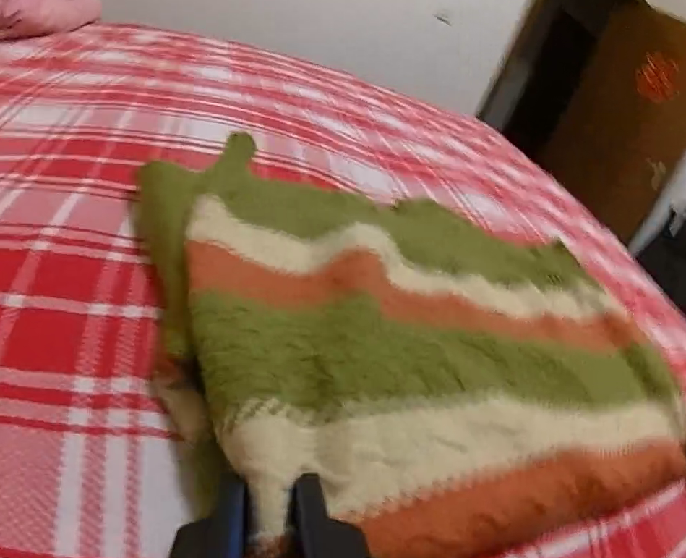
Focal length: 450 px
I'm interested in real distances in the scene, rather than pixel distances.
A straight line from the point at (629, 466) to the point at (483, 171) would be 0.602 metres long.
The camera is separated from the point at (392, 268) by 0.248 metres.
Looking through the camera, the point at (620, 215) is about 2.312 metres away.
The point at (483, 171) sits 0.727 metres from the camera.
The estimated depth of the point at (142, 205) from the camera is 0.226 metres.
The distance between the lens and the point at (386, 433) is 0.149 metres.
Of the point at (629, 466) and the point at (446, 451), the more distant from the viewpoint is the point at (629, 466).
